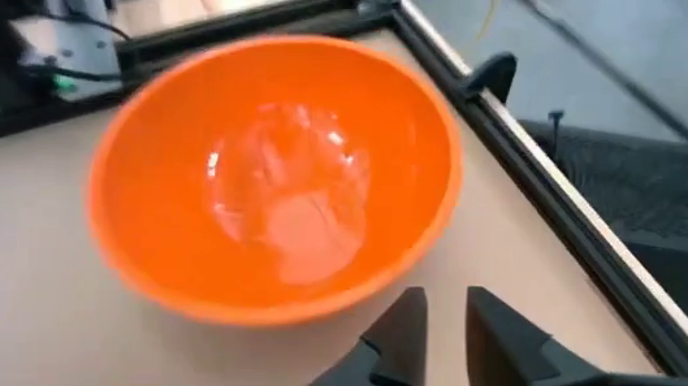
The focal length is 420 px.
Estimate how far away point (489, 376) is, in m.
0.079
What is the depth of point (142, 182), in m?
0.280
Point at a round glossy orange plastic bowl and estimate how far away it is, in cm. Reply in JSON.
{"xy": [277, 165], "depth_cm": 35.3}
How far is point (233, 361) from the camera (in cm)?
29.4
